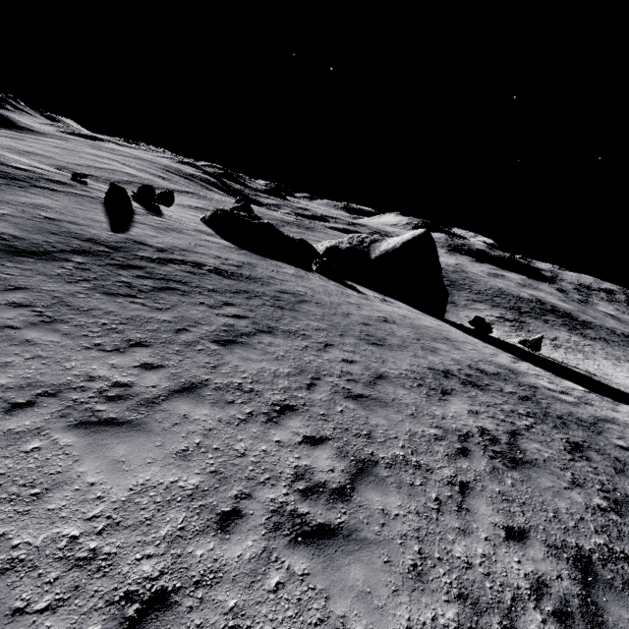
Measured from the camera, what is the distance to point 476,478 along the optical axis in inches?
274

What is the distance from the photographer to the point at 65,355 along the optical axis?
22.6 ft

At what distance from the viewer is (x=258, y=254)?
2212 cm

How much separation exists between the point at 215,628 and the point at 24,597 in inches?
79.7

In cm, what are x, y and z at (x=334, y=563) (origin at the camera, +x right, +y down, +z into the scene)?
(29, 355, 448)

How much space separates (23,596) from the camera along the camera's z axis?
130 inches

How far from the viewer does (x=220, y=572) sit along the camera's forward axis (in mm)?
3992

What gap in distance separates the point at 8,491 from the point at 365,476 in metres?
5.46

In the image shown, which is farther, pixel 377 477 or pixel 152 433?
pixel 377 477

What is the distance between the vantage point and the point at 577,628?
461cm

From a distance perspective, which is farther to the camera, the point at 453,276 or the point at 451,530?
the point at 453,276

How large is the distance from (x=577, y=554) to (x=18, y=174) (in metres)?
30.7

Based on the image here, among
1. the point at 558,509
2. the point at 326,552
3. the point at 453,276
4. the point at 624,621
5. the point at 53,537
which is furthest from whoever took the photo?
the point at 453,276

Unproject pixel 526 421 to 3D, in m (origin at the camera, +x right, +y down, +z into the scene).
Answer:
(6.86, 3.45, 10.18)

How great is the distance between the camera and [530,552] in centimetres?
557

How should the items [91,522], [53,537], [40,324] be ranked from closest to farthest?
[53,537], [91,522], [40,324]

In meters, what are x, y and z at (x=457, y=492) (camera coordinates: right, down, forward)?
(2.91, 3.63, 6.40)

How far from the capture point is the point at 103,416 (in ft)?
18.7

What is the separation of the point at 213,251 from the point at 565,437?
690 inches

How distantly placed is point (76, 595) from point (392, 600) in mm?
3830

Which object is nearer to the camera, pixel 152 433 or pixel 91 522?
pixel 91 522

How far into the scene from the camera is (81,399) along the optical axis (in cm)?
591

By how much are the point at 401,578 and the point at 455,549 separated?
1.27 m
